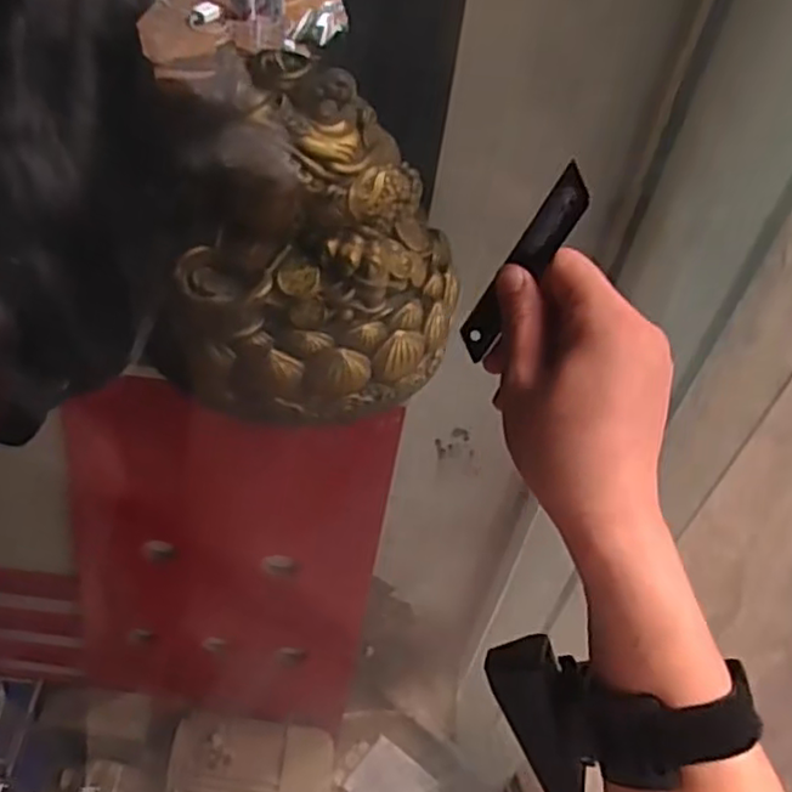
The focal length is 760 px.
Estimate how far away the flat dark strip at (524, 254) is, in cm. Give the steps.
Opposite edges: (582, 179), (467, 351)
Actual span ≈ 9.7 cm
Span in the image = √((582 - 467)² + (351 - 179)²) = 207 px
Depth = focal length × actual span / span in the image = 760 × 9.7 / 207 = 35.6 cm
